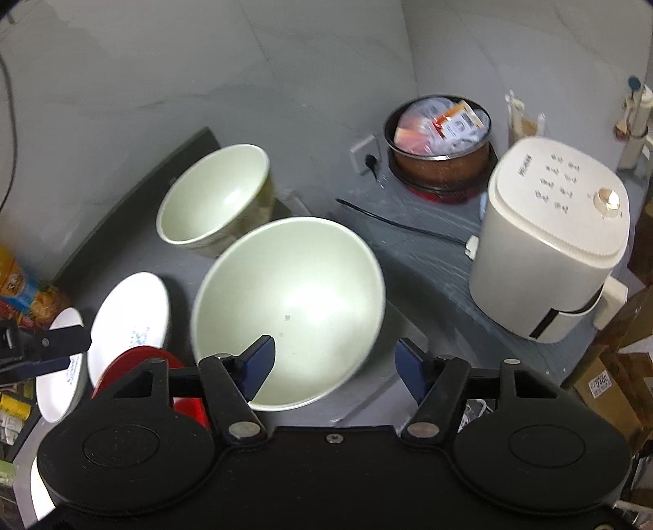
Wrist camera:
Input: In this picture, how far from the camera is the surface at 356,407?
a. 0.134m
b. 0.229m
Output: b.
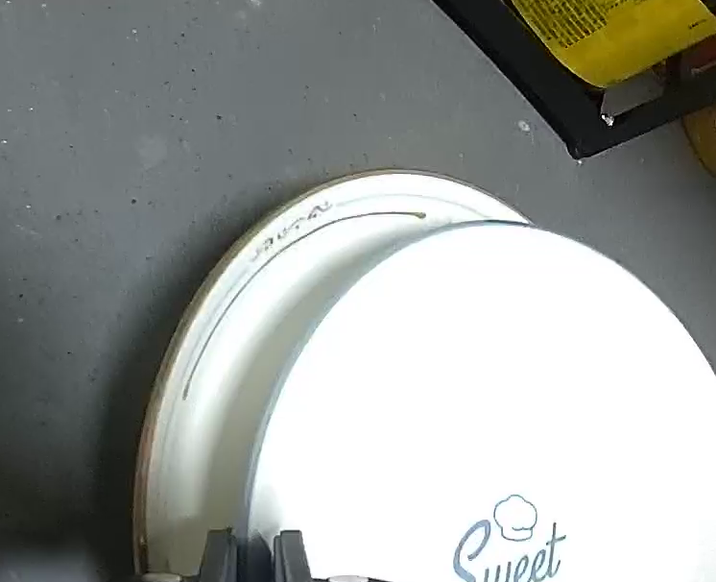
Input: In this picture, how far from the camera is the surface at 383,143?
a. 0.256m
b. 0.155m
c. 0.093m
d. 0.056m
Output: a.
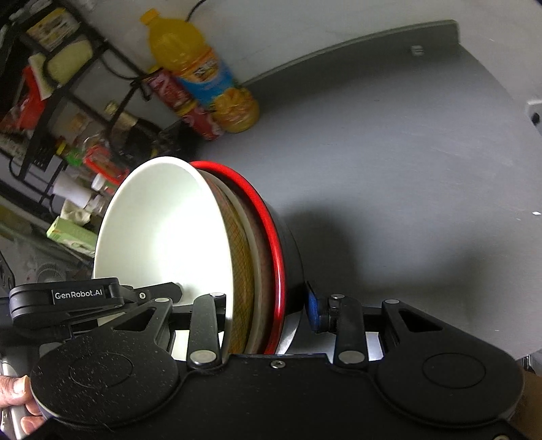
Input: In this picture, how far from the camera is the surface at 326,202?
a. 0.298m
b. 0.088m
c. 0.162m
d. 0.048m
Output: a.
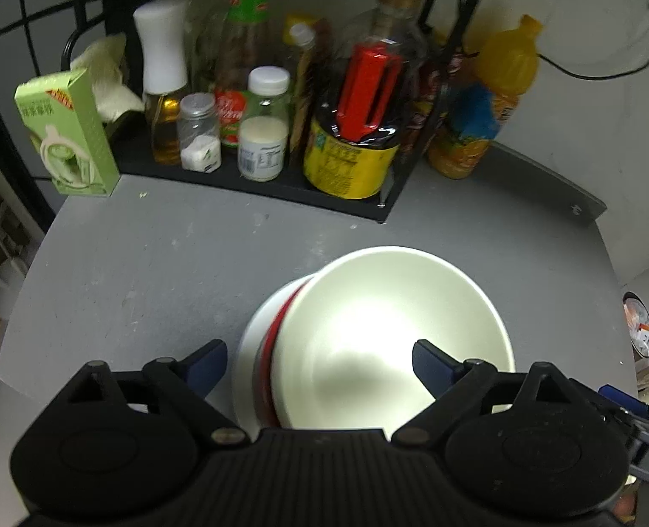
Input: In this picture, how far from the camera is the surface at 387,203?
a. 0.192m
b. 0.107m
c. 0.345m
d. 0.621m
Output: c.
